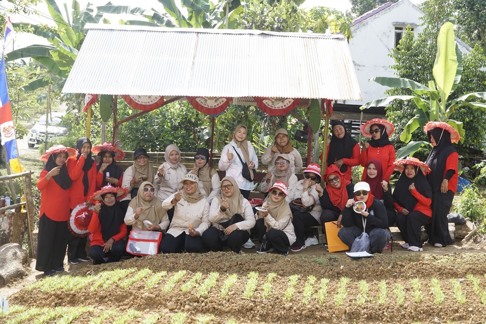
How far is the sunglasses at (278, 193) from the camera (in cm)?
727.0
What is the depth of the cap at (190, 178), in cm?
698.0
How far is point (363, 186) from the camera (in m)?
6.90
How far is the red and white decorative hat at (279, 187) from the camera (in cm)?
730.0
